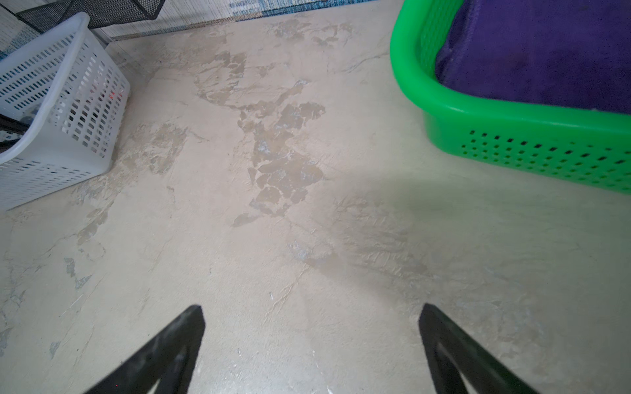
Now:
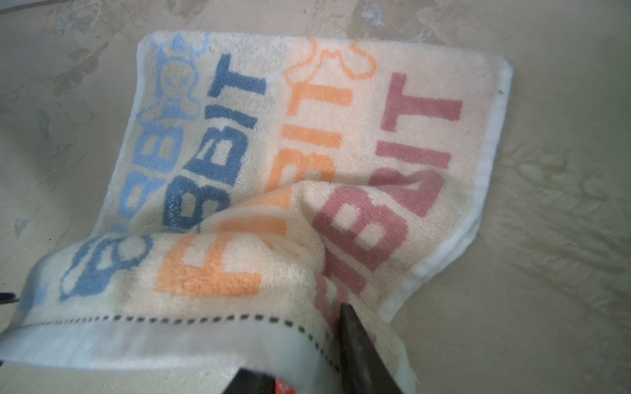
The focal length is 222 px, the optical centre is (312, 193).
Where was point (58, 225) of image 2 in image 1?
[84, 336]
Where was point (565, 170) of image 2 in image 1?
[367, 204]
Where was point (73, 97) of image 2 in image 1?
[91, 243]
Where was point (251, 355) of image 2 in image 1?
moved
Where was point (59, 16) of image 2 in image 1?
[79, 192]
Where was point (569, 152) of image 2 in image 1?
[367, 195]
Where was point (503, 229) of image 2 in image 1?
[346, 246]
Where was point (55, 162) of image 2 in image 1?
[80, 291]
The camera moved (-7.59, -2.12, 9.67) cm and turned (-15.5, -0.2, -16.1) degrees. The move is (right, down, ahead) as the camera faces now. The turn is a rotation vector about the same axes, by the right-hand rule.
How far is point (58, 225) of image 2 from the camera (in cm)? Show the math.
Same point in image 1: (84, 336)
Lens distortion: small, but non-square pixels can throw off triangulation
Depth by eye: about 18.9 cm
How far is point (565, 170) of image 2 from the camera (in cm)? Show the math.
Same point in image 1: (367, 204)
Lens distortion: small
With the camera's turn undone = (367, 204) rotated by (15.5, 0.2, 16.1) degrees = (372, 159)
Disparity in x = 372 - 565 = -193 px
Pixels from centre = 372 - 312 = 60 px
Depth = (focal length * move right - pixels from centre * move ahead) / disparity = (222 * (-7.59) - 60 * 9.67) / (-193) = (-1684.98 - 580.2) / (-193) = -2265.18 / (-193) = 11.7 cm
